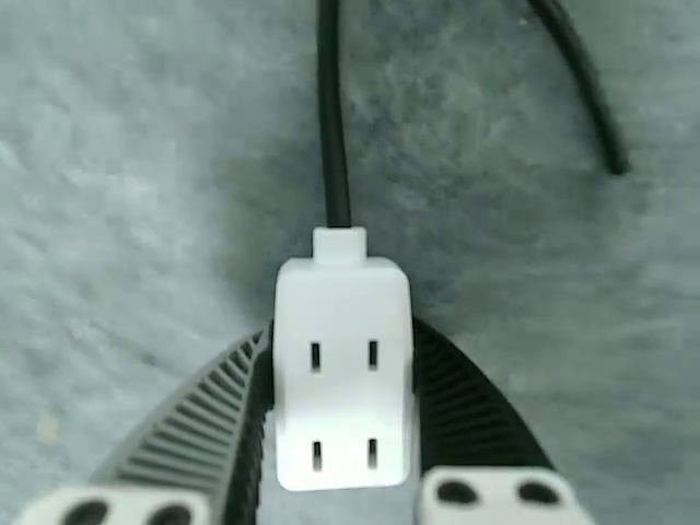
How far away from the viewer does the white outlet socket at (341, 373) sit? 3.8 inches
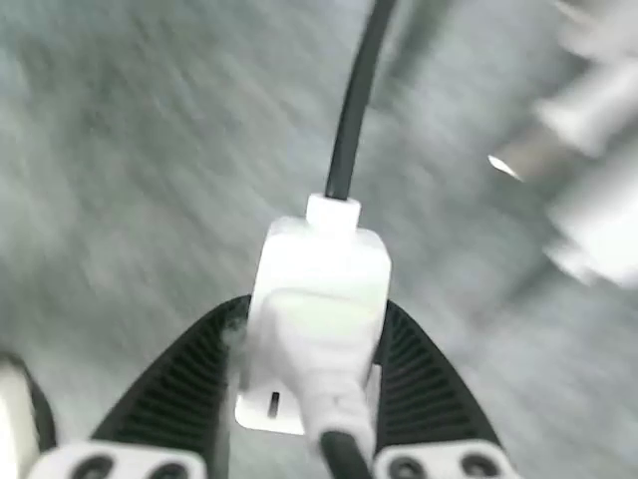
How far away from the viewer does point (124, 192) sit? 6.6 inches
